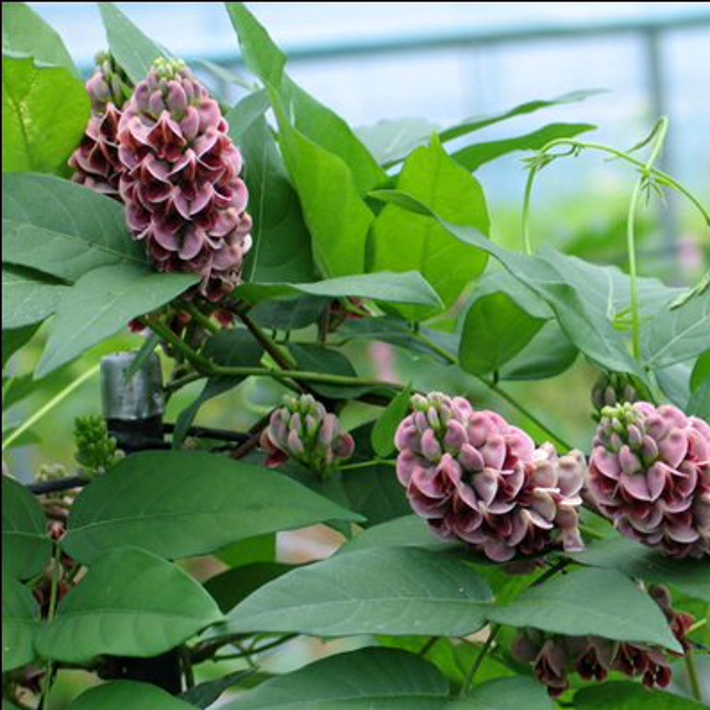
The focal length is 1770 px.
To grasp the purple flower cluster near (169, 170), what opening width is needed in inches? 1.4 inches
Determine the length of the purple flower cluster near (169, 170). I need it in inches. 2.9 inches
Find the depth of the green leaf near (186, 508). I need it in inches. 18.4 inches
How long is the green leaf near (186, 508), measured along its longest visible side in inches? 2.9 inches
